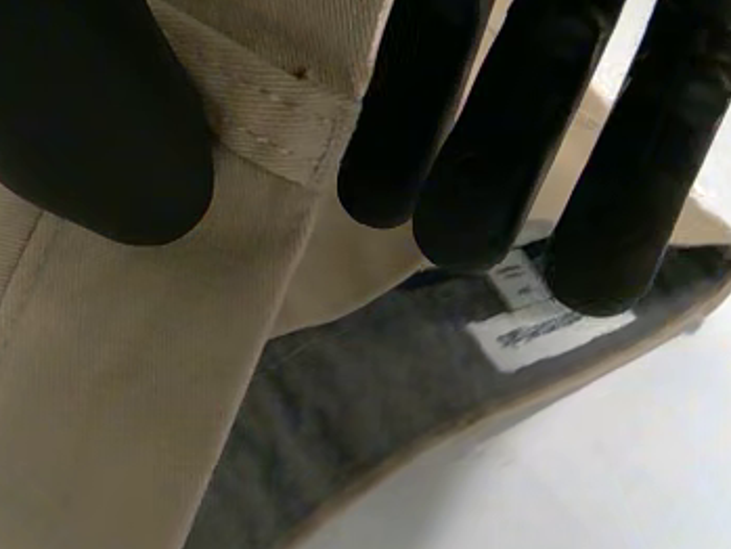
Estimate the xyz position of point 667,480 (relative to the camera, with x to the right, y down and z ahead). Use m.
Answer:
(0.084, 0.058, 0.230)

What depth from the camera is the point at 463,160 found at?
0.124m

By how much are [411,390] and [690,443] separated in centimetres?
9.7

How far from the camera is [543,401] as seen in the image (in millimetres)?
228

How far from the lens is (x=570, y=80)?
0.413ft

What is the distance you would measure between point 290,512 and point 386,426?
3.5 cm

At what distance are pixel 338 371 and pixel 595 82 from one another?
0.238m

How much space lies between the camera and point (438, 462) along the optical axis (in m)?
0.198

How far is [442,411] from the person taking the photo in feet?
0.675

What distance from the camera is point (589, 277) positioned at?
0.119 m

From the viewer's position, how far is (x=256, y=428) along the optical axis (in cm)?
17.8

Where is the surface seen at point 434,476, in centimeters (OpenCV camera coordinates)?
(1.6, 4.8, 19.4)

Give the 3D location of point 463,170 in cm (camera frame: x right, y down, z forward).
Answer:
(1.5, -1.5, 12.4)

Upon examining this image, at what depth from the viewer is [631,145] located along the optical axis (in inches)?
4.67

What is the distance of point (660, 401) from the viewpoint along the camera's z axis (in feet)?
0.827
